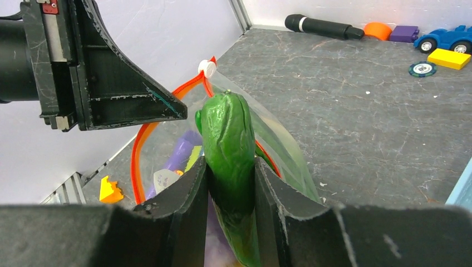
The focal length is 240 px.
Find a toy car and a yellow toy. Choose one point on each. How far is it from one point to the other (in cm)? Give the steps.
Toy car: at (450, 40), depth ≈ 41.3 cm
Yellow toy: at (112, 196), depth ≈ 52.6 cm
Difference across the image ≈ 70.8 cm
Depth difference = 52.6 − 41.3 = 11.3 cm
Distance = √(difference across the image² + depth difference²) = √(70.8² + 11.3²) = 71.7 cm
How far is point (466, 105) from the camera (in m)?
0.356
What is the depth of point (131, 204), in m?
0.519
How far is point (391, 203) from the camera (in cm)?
31.8
